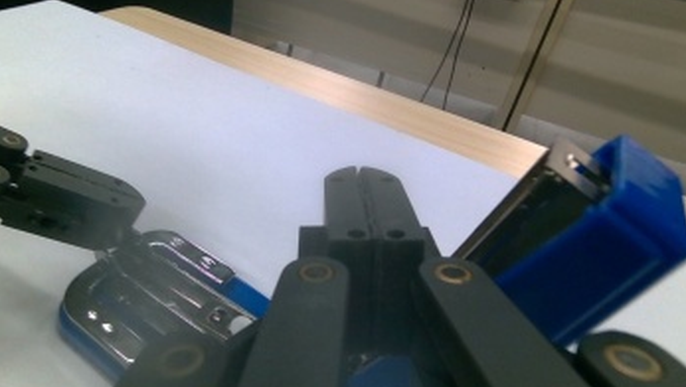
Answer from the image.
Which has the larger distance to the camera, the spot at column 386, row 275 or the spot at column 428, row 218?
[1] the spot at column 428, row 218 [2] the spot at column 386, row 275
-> [1]
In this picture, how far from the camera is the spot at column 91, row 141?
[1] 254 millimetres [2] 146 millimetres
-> [1]
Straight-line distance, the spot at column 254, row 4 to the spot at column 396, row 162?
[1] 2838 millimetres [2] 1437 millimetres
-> [2]
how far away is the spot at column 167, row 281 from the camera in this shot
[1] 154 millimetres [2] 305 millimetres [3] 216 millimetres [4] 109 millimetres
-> [1]
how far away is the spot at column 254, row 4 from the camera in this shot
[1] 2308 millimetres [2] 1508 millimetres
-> [2]
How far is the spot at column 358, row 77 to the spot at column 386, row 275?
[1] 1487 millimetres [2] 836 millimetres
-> [1]
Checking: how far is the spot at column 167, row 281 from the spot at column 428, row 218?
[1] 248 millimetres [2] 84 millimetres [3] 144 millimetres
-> [3]
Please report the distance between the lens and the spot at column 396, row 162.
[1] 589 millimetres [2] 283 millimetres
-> [2]
